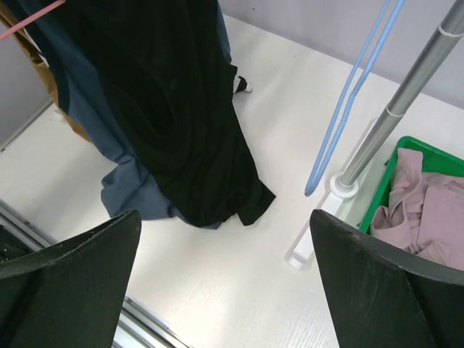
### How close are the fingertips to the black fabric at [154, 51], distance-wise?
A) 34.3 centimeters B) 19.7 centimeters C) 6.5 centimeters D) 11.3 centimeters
A

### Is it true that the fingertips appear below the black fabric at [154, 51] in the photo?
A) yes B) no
A

